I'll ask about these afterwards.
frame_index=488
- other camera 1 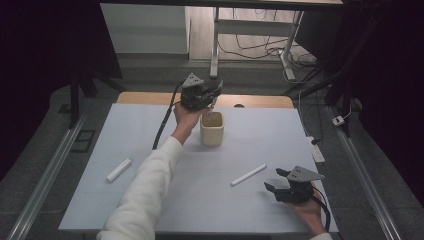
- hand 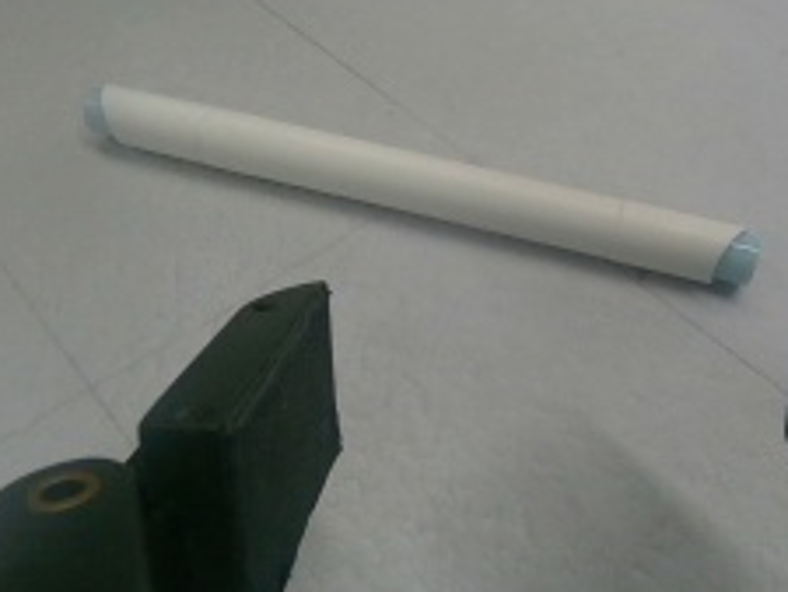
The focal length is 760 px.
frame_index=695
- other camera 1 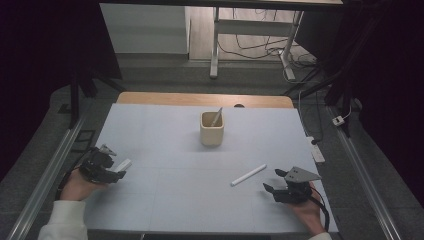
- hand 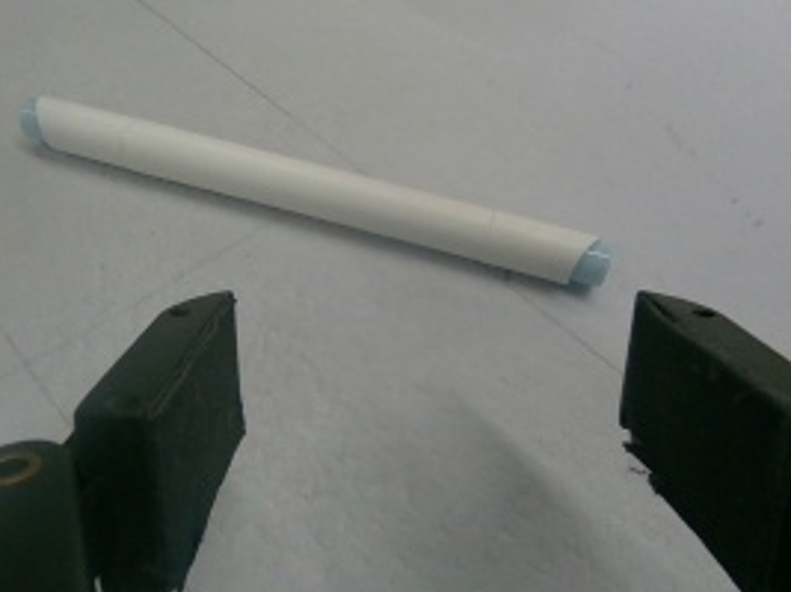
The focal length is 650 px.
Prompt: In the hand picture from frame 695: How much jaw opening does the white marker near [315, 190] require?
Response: Approx. 1.2 centimeters.

